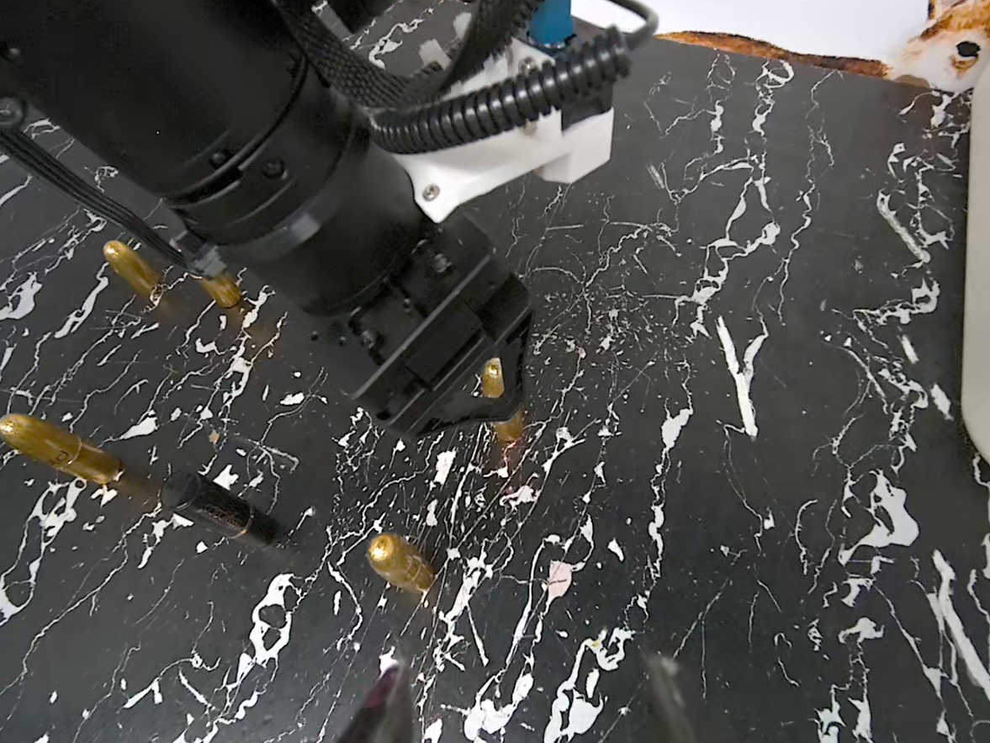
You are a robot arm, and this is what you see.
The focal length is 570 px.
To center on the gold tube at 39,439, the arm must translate left.
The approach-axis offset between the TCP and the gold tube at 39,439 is one hundred ninety-two millimetres.
